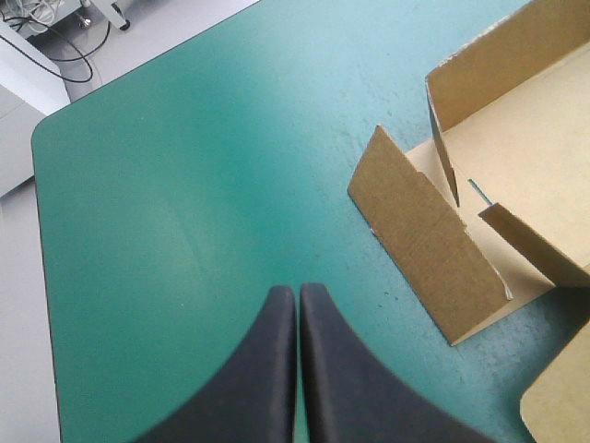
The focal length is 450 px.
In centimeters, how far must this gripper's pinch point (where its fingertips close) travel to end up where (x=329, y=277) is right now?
33.0

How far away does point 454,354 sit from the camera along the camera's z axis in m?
0.388

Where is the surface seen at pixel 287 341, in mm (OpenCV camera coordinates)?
(-1, 28, 89)

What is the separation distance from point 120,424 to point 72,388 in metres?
0.072

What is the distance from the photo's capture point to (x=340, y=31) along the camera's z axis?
1.792 ft

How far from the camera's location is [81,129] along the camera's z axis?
24.47 inches

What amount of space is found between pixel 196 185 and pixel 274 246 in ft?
0.418

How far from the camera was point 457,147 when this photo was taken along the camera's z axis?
45.3 centimetres

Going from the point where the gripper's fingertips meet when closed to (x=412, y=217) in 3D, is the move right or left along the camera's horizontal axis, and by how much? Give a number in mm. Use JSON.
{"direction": "right", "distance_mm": 100}

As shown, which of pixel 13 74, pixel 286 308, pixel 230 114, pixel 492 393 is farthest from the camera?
pixel 13 74

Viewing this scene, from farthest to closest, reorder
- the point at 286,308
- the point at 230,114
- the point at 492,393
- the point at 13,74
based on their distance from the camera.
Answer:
the point at 13,74
the point at 230,114
the point at 492,393
the point at 286,308

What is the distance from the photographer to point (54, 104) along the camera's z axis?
156.5cm

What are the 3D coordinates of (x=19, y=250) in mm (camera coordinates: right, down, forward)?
(-912, 174, 1548)

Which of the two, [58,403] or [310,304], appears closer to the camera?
[310,304]

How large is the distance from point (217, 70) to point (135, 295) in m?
0.293

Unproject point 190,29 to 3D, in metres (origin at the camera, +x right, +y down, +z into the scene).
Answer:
(-0.376, -0.631, 1.712)

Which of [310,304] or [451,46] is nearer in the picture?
[310,304]

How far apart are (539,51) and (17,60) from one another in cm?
161.4

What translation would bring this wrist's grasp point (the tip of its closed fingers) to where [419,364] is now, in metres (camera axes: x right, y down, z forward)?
(0.109, 0.110, 0.274)

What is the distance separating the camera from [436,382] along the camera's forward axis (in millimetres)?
385

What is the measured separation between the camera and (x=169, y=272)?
500mm

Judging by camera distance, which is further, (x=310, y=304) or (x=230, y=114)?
(x=230, y=114)

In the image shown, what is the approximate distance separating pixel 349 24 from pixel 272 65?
0.341ft

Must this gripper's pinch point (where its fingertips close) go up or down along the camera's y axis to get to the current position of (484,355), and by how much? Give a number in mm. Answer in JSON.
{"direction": "down", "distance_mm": 99}

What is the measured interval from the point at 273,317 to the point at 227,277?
390 mm

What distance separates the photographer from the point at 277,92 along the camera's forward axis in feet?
1.783

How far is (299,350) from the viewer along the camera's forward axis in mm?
110
